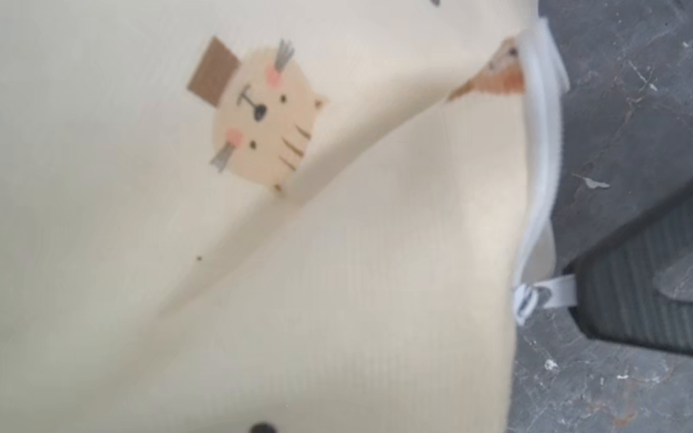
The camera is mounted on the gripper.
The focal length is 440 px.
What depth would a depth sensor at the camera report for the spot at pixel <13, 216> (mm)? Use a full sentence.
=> The camera is separated from the spot at pixel <13, 216> by 95 mm.
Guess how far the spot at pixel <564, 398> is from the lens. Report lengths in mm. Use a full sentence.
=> The distance from the camera to the spot at pixel <564, 398> is 185 mm.
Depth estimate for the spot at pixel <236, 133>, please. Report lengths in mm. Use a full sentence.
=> The distance between the camera and the spot at pixel <236, 133> comes out to 113 mm.
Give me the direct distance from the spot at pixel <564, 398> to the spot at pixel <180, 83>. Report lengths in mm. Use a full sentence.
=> The direct distance between the spot at pixel <564, 398> and the spot at pixel <180, 83> works out to 190 mm.
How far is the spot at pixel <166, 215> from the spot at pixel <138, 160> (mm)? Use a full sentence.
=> The direct distance between the spot at pixel <166, 215> and the spot at pixel <138, 160> works out to 12 mm.
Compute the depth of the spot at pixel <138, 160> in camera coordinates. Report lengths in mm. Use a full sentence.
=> The distance between the camera and the spot at pixel <138, 160> comes out to 103 mm.
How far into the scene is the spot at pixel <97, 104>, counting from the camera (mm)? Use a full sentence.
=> In this image, the depth of the spot at pixel <97, 104> is roughly 102 mm.
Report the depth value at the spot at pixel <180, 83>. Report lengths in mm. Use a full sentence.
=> The spot at pixel <180, 83> appears at a camera distance of 109 mm.
